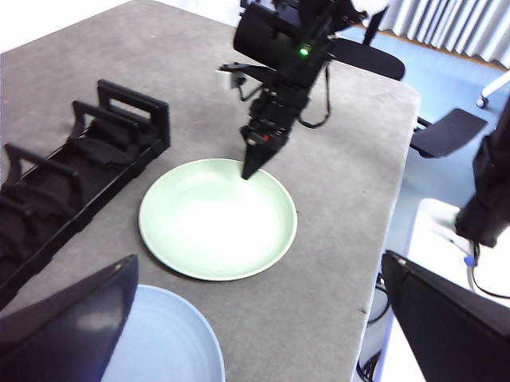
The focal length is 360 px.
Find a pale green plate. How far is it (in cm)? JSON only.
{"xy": [215, 224], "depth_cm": 48.4}
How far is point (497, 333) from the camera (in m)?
0.079
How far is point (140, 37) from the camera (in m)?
0.821
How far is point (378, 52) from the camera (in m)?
1.657
